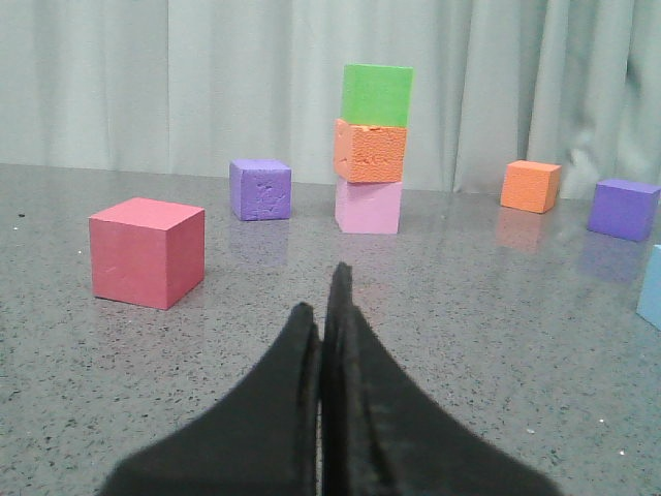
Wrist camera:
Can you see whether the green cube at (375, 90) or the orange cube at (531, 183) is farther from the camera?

orange cube

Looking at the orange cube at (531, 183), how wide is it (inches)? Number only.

3.0

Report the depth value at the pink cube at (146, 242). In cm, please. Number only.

35.0

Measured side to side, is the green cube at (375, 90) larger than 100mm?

no

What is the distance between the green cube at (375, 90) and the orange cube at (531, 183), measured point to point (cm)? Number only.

30.6

